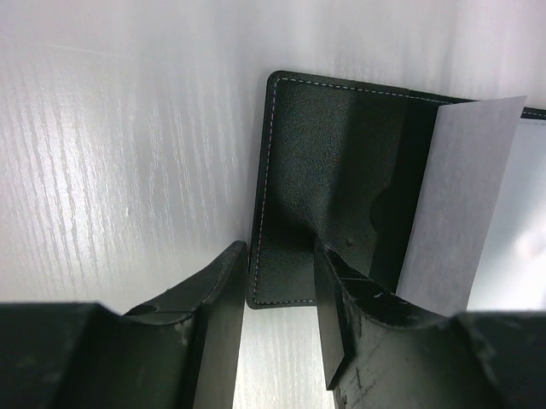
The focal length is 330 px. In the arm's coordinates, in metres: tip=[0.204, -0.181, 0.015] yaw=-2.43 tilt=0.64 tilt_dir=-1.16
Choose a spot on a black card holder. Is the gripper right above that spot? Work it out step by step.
Black card holder: at (345, 144)
Spot straight below the gripper: (278, 246)
Offset right in the picture ≈ 0.029 m
Offset up in the picture ≈ 0.045 m
Picture right, in the arm's axes = (cos(yaw), sin(yaw)) = (cos(-2.43), sin(-2.43)) = (-0.757, -0.653)
Picture up, in the arm's axes = (-sin(yaw), cos(yaw)) = (0.653, -0.757)
Move = offset right × picture right + offset up × picture up = 0.029 × (-0.757, -0.653) + 0.045 × (0.653, -0.757) = (0.007, -0.053) m
Goal = tip + move = (0.204, -0.181) + (0.007, -0.053) = (0.211, -0.234) m
Length of the move = √(0.007² + (-0.053)²) = 0.053 m
Lined up (within 0.02 m)? 0.053 ≥ 0.02, so no
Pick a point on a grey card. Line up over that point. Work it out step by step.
Grey card: at (473, 136)
Spot straight below the gripper: (278, 246)
Offset right in the picture ≈ 0.069 m
Offset up in the picture ≈ 0.049 m
Picture right, in the arm's axes = (cos(yaw), sin(yaw)) = (cos(-2.43), sin(-2.43)) = (-0.757, -0.653)
Picture up, in the arm's axes = (-sin(yaw), cos(yaw)) = (0.653, -0.757)
Move = offset right × picture right + offset up × picture up = 0.069 × (-0.757, -0.653) + 0.049 × (0.653, -0.757) = (-0.020, -0.082) m
Goal = tip + move = (0.204, -0.181) + (-0.020, -0.082) = (0.184, -0.263) m
Length of the move = √((-0.020)² + (-0.082)²) = 0.084 m
Lined up before the move (within 0.02 m)? 0.084 ≥ 0.02, so no
